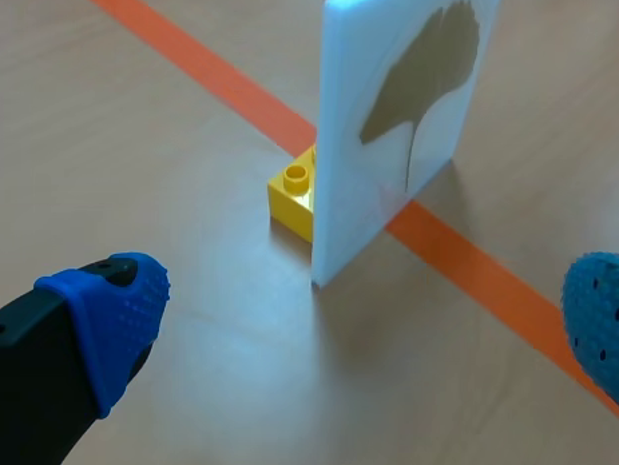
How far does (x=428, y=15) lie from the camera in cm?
13.5

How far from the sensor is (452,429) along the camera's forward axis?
0.517ft

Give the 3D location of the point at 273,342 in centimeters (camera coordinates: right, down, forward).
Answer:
(-1.2, 3.7, 17.3)

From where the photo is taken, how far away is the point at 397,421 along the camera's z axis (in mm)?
159

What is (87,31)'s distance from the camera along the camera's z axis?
0.872 feet

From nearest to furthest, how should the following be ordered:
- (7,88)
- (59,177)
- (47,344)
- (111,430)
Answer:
(47,344)
(111,430)
(59,177)
(7,88)

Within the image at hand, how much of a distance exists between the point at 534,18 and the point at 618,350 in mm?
246

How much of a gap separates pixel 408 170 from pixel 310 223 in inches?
1.56

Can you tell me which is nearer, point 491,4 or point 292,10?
point 491,4

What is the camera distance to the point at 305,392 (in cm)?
16.4

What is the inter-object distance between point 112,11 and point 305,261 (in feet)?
0.59

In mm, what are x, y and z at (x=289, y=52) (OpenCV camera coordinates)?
(-10, -88, 260)

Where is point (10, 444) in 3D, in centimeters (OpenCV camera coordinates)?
(-4.3, 3.0, 7.4)

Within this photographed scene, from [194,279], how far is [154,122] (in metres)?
0.08

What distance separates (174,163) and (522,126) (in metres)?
0.15

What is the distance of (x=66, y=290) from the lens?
84 mm

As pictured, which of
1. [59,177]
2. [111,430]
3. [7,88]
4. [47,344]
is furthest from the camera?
[7,88]

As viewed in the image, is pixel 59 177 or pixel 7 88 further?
pixel 7 88

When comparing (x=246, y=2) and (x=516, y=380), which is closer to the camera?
(x=516, y=380)

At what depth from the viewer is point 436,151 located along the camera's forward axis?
20.3 cm

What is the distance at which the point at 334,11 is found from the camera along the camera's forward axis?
0.11 metres

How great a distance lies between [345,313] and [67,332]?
4.29 inches

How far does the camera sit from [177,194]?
8.19 inches
